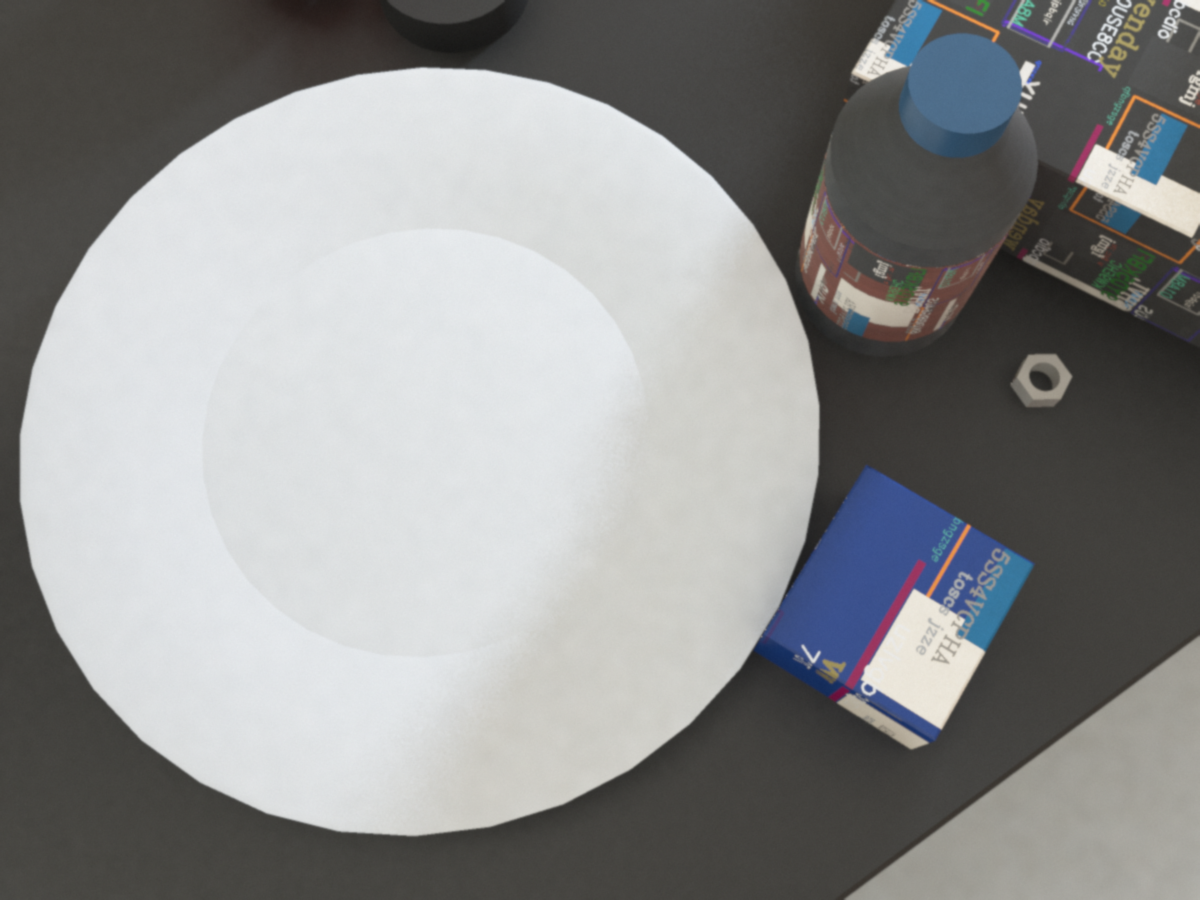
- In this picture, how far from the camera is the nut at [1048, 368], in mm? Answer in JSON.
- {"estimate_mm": 464}
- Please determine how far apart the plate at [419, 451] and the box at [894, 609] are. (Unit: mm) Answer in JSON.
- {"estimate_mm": 166}
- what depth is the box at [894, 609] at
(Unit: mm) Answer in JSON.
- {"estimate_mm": 410}
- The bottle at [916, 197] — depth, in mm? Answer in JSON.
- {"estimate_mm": 378}
